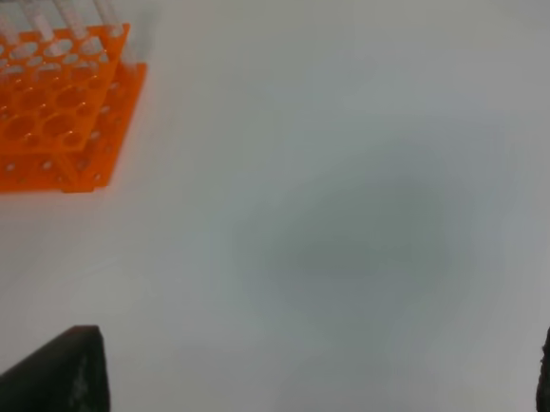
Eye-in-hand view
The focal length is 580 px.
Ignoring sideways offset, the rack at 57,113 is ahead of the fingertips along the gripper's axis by 399 millimeters.
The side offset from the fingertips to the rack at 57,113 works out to 202 millimeters to the left.
